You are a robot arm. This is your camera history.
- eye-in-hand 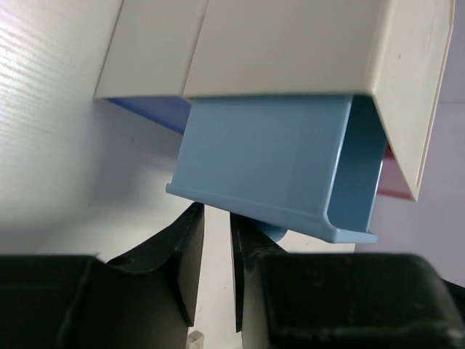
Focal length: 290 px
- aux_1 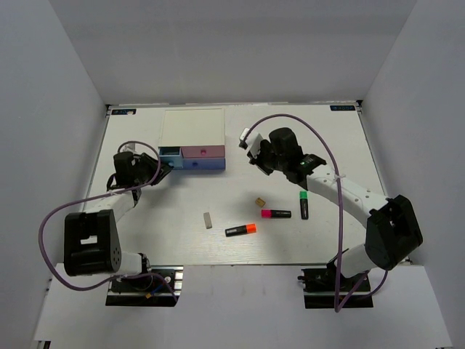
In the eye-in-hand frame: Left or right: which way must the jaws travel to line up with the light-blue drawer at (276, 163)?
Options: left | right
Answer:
right
